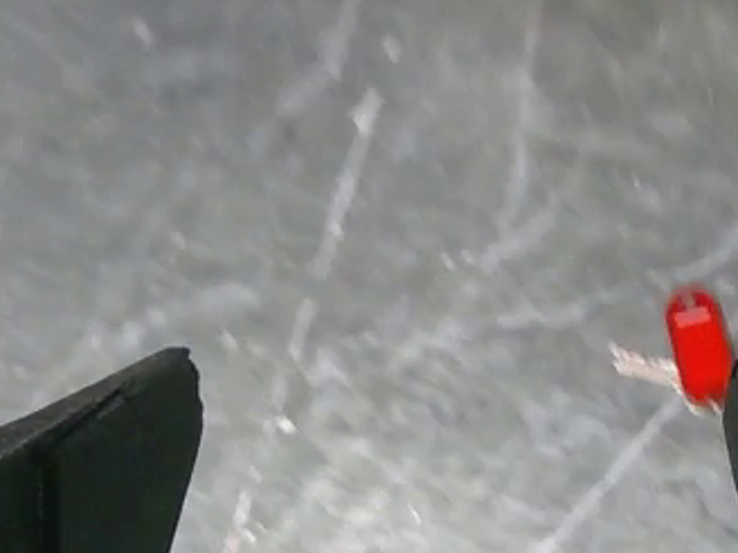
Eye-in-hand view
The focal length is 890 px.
Do you think pixel column 275, row 142 or pixel column 604, row 25 is closer to the camera? -> pixel column 604, row 25
Is pixel column 437, row 304 farther from the camera than pixel column 696, row 210, or is it the other way around? -> pixel column 437, row 304
Pixel column 415, row 239 or pixel column 671, row 30, farther from camera? -> pixel column 415, row 239
Looking at this photo, what's the depth of pixel column 194, row 16 (cm)? -> 53.7
